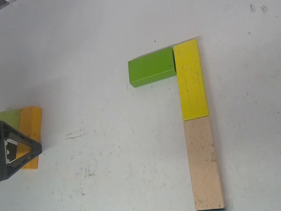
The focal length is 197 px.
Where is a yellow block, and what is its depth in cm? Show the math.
Position in the image: (190, 79)
Edge pixels: (184, 42), (196, 118)
Size in pixels = sqrt((196 - 184)^2 + (118 - 42)^2) = 77 px
Real size ≈ 9.0 cm
Distance from the camera = focal length * real size / size in pixels = 197 * 9.0 / 77 = 23.0 cm
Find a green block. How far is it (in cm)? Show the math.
Position in the image: (151, 66)
Edge pixels: (129, 74), (174, 60)
Size in pixels = sqrt((174 - 129)^2 + (74 - 60)^2) = 47 px
Real size ≈ 5.8 cm
Distance from the camera = focal length * real size / size in pixels = 197 * 5.8 / 47 = 24.3 cm
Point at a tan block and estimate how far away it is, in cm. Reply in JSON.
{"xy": [203, 163], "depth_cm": 20.1}
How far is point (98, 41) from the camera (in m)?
0.30
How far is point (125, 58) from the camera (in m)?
0.27
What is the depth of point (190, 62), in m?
0.23
